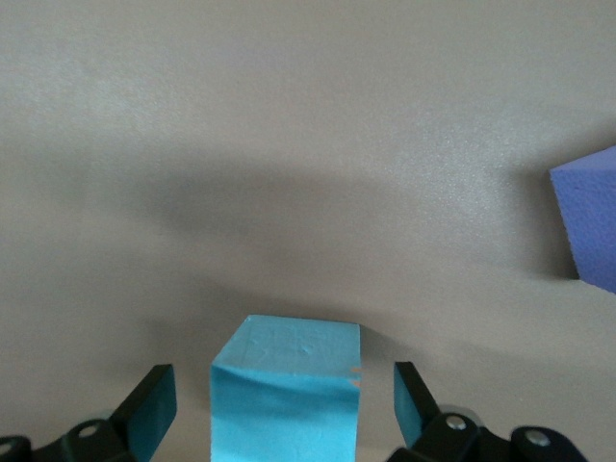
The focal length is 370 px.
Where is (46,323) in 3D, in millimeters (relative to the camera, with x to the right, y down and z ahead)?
(-156, 54, 219)

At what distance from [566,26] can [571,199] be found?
80 mm

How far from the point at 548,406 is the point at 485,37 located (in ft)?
0.620

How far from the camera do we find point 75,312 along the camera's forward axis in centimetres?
21.6

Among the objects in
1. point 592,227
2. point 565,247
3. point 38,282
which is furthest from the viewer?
point 38,282

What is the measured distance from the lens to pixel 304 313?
201mm

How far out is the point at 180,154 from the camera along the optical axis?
196 millimetres

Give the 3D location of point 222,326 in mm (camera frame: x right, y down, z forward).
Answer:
(-49, 52, 207)

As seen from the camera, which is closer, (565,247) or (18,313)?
(565,247)

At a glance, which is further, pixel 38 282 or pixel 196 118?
pixel 38 282

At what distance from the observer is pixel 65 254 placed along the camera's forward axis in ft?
0.693

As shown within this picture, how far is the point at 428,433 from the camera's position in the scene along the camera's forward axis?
0.100 m

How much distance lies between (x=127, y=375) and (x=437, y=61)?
24.0 centimetres

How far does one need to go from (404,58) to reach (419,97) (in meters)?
0.020

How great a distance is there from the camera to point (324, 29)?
180mm

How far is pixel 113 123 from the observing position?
198mm

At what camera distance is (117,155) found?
20.0 centimetres

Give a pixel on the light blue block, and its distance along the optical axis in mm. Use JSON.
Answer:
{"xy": [284, 395], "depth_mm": 143}
